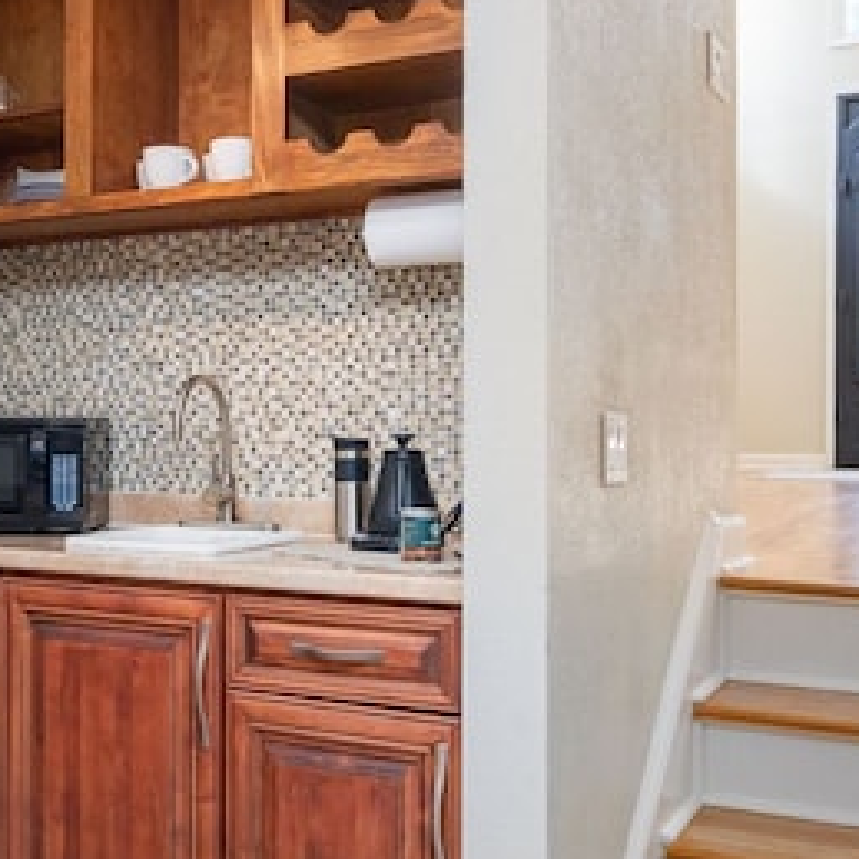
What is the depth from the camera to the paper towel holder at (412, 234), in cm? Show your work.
Edge pixels: (360, 229), (463, 229)
True span parallel to the image plane ≈ 21.4 cm
Span in pixels = 463 - 360 = 103 px
Focal length ≈ 1100 px
Depth = focal length × true span / span in pixels = 1100 × 21.4 / 103 = 228.5 cm
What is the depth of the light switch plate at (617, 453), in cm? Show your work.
Edge pixels: (614, 410), (614, 487)
True span parallel to the image plane ≈ 12.5 cm
Span in pixels = 487 - 410 = 77 px
Depth = focal length × true span / span in pixels = 1100 × 12.5 / 77 = 178.6 cm
